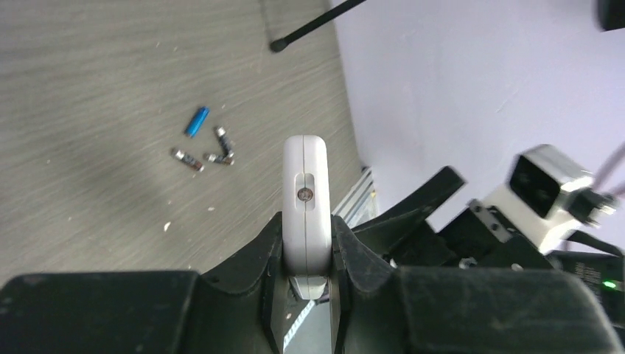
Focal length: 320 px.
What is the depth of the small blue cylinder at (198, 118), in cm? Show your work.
Physical span ≈ 4.5 cm
Opposite edges: (188, 136), (206, 106)
Span in pixels = √((206 − 188)² + (136 − 106)²) = 35 px
Distance from the camera = focal length × physical span ÷ span in pixels = 320 × 4.5 ÷ 35 = 41.1 cm
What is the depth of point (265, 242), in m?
0.101
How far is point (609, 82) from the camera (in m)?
0.538
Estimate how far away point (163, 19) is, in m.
0.354
